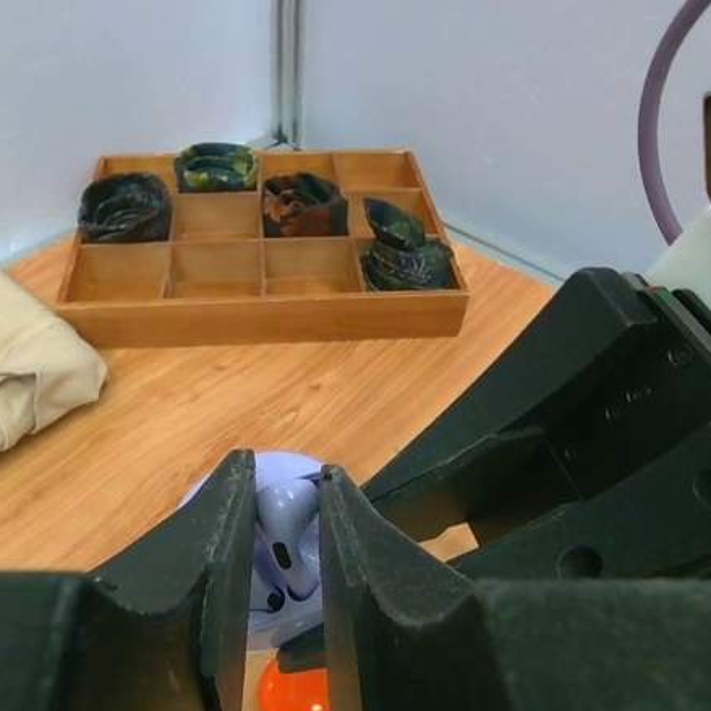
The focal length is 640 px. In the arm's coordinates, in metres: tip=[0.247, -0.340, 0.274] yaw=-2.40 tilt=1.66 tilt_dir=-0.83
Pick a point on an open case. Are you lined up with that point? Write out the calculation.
Open case: at (284, 613)
Spot straight below the gripper: (287, 473)
Offset right in the picture ≈ 0.000 m
Offset up in the picture ≈ -0.023 m
Picture right, in the arm's axes = (cos(yaw), sin(yaw)) = (cos(-2.40), sin(-2.40)) = (-0.737, -0.675)
Picture up, in the arm's axes = (-sin(yaw), cos(yaw)) = (0.675, -0.737)
Move = offset right × picture right + offset up × picture up = 0.000 × (-0.737, -0.675) + (-0.023) × (0.675, -0.737) = (-0.016, 0.017) m
Goal = tip + move = (0.247, -0.340) + (-0.016, 0.017) = (0.231, -0.323) m
Length of the move = √((-0.016)² + 0.017²) = 0.023 m
Lined up (within 0.02 m)? 0.023 ≥ 0.02, so no
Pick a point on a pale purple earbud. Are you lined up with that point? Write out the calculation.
Pale purple earbud: at (284, 527)
Spot straight below the gripper: (287, 473)
Offset right in the picture ≈ -0.001 m
Offset up in the picture ≈ -0.013 m
Picture right, in the arm's axes = (cos(yaw), sin(yaw)) = (cos(-2.40), sin(-2.40)) = (-0.737, -0.675)
Picture up, in the arm's axes = (-sin(yaw), cos(yaw)) = (0.675, -0.737)
Move = offset right × picture right + offset up × picture up = -0.001 × (-0.737, -0.675) + (-0.013) × (0.675, -0.737) = (-0.008, 0.010) m
Goal = tip + move = (0.247, -0.340) + (-0.008, 0.010) = (0.239, -0.330) m
Length of the move = √((-0.008)² + 0.010²) = 0.013 m
Lined up (within 0.02 m)? 0.013 < 0.02, so yes
